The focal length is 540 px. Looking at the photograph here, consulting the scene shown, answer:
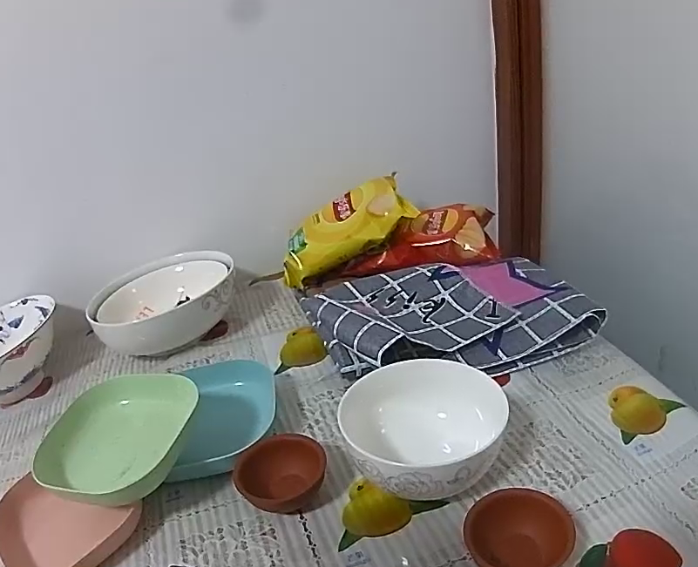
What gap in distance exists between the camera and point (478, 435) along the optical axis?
1.224ft

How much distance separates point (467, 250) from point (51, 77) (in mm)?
593

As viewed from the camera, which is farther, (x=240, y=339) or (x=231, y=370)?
(x=240, y=339)

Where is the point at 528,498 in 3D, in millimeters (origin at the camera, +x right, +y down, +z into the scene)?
(116, 138, 315)

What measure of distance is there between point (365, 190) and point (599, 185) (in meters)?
0.310

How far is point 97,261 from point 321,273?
320mm

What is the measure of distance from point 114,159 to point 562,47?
61.4cm

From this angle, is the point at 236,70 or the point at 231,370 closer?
the point at 231,370

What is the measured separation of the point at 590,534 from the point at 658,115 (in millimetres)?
479

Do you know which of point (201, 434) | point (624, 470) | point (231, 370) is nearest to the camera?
point (624, 470)

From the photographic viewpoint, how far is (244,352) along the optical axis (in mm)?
578

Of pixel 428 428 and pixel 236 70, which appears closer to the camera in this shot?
pixel 428 428

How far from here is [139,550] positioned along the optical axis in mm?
351

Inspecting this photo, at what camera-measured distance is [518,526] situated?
31.3 centimetres

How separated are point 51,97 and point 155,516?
0.550 meters

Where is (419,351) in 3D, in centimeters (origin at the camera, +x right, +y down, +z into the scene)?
(6.4, 6.1, 48.0)

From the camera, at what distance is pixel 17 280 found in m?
0.667

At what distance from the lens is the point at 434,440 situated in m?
0.398

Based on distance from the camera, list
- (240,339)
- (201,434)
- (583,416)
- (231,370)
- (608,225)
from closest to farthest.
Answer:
(583,416), (201,434), (231,370), (240,339), (608,225)

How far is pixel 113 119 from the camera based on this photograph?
0.648 m

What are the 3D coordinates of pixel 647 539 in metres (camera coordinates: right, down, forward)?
(0.201, 0.166, 0.291)

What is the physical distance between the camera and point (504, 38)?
2.380 feet

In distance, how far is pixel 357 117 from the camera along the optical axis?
745 mm
